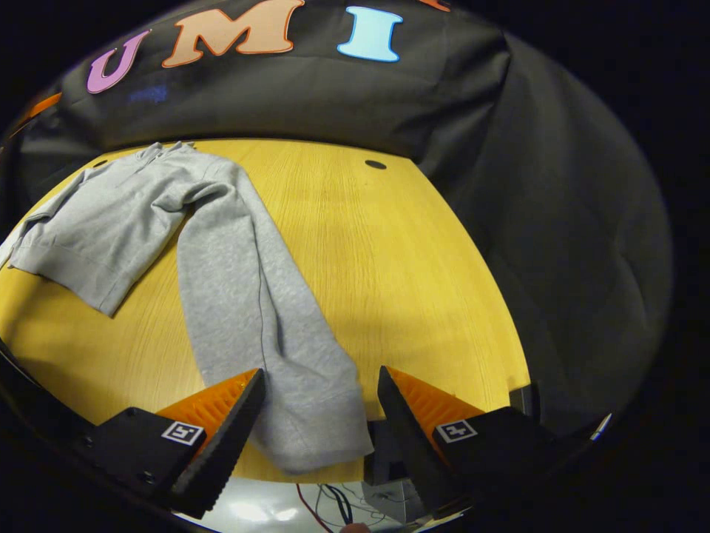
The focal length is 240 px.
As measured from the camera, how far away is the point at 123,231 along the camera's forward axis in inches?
7.06

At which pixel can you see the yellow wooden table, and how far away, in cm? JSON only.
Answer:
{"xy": [380, 266], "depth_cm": 29.0}

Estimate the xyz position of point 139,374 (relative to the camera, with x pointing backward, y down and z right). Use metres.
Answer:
(-0.118, 0.106, -0.179)

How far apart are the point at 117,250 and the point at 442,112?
2.690ft

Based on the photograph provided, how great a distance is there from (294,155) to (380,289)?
44.1 centimetres

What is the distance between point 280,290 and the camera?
0.697ft

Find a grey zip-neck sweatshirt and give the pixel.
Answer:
(106, 223)

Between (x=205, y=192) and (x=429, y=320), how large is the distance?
12.51 inches

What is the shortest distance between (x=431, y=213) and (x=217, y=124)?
63.8 cm

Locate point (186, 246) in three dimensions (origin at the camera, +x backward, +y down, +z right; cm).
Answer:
(-20.5, -2.5, -17.8)

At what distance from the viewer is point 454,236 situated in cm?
39.4

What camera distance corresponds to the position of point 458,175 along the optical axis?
692 mm

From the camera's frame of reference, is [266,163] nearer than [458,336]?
No

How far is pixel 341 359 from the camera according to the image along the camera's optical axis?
0.179m

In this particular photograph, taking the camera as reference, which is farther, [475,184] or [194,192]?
[475,184]

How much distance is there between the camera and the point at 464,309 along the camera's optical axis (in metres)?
0.277

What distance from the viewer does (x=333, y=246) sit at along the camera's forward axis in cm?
29.7

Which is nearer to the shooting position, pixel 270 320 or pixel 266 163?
pixel 270 320

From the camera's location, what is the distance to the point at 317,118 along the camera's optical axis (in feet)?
1.738
